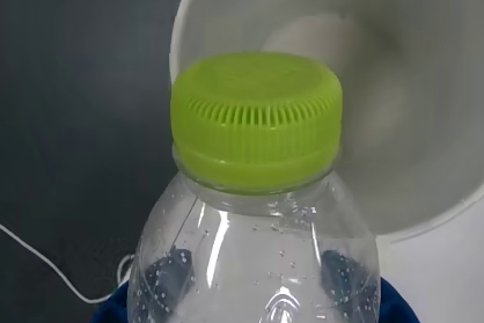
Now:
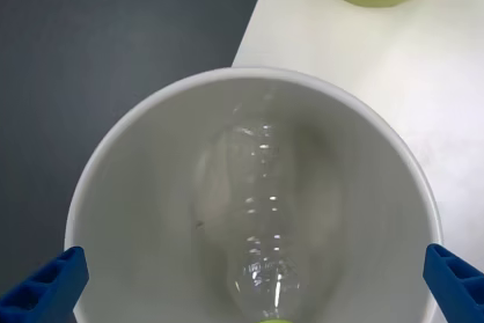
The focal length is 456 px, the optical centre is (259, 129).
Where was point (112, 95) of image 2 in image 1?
[156, 25]
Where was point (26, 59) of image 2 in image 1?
out of view
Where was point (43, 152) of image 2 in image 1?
[80, 72]
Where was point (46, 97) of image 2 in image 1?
[91, 19]
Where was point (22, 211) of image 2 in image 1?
[51, 127]
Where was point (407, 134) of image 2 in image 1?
hidden
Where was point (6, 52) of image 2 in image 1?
out of view
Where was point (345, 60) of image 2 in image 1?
out of view
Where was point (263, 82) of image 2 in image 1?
out of view
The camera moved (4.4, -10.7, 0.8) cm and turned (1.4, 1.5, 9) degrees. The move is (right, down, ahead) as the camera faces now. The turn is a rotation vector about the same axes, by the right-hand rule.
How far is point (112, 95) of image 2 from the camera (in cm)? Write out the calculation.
Match in image 1: (156, 25)
Lens distortion: small
With the camera's turn undone = (156, 25) rotated by (-1.4, -1.5, -9) degrees = (130, 54)
Parallax in y = 54 - 95 = -41 px
Pixels from centre = 54 - 129 = -75 px
Depth = (focal length * move down - pixels from centre * move ahead) / parallax = (456 * (-10.7) - (-75) * 0.8) / (-41) = (-4879.2 - (-60)) / (-41) = -4819.2 / (-41) = 117.5 cm
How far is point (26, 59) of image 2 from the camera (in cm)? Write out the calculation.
Match in image 1: out of view, so can't triangulate
Estimated depth ~ 121.5 cm
